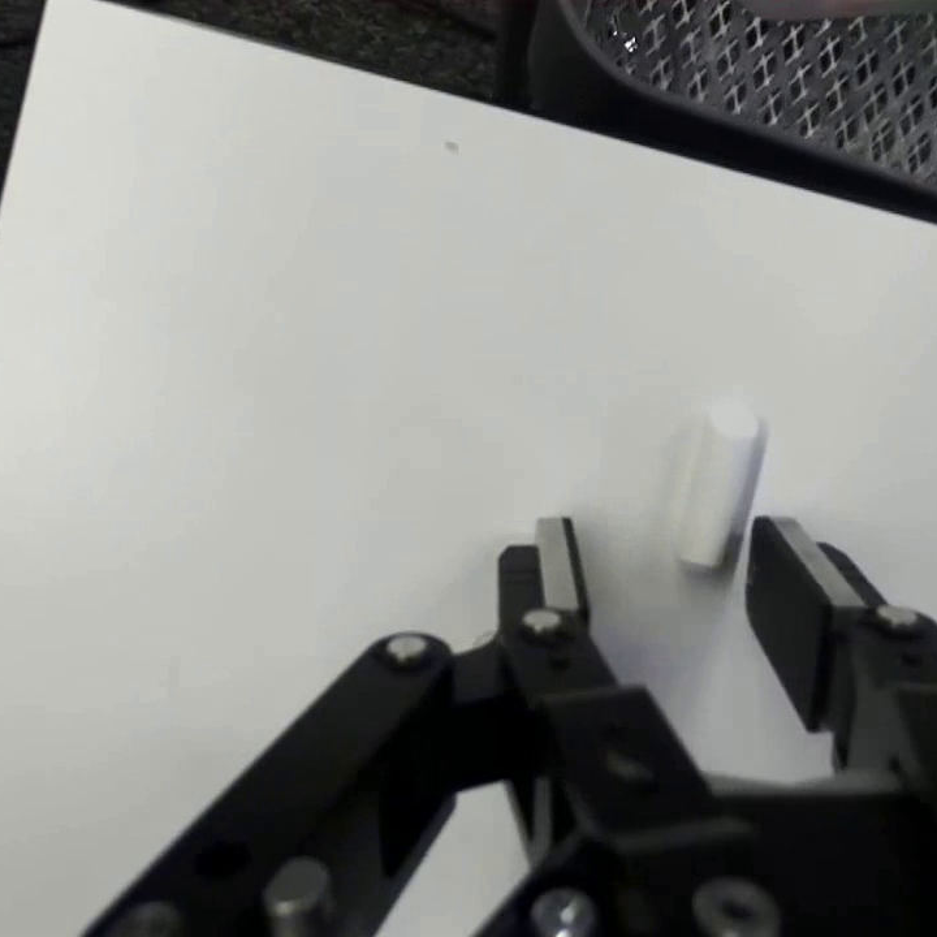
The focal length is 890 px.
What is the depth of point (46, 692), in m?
0.172
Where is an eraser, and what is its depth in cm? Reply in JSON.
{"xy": [726, 434], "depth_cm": 16.9}
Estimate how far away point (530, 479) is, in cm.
17.1
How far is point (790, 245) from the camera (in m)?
0.168
